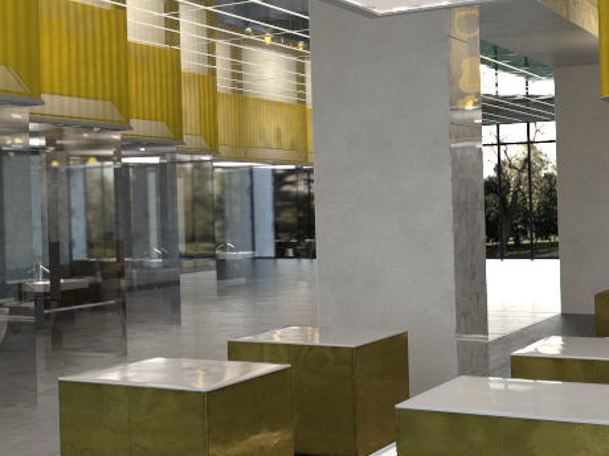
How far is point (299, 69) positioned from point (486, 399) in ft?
71.4

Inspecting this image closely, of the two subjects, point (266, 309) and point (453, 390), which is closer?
point (453, 390)

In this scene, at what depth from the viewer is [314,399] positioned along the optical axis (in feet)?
36.6

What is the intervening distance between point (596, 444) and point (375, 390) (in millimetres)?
4314

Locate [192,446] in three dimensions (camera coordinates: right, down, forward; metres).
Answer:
(-0.80, 1.58, 8.29)

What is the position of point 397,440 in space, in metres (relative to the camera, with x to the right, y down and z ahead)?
(0.55, 1.37, 7.73)

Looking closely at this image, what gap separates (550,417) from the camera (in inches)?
292

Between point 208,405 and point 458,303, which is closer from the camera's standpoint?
point 208,405

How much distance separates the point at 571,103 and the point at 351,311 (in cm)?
1419

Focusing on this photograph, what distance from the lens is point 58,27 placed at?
56.7ft

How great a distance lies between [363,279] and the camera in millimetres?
14214

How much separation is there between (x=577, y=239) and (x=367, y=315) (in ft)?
45.2

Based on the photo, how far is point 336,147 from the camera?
14.3 m

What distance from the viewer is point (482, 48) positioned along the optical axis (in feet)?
89.1

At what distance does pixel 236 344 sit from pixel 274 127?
25.6 metres

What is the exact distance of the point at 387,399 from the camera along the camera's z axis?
11.8 m

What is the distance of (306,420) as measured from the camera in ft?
36.8

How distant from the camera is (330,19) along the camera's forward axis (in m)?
14.3

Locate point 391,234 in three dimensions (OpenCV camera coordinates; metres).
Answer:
(0.95, 0.07, 14.08)

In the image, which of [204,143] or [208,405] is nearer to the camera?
[208,405]

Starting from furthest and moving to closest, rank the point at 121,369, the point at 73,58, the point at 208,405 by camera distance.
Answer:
the point at 73,58, the point at 121,369, the point at 208,405

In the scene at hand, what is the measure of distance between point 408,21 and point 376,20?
0.37 m

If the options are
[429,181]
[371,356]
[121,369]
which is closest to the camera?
[121,369]
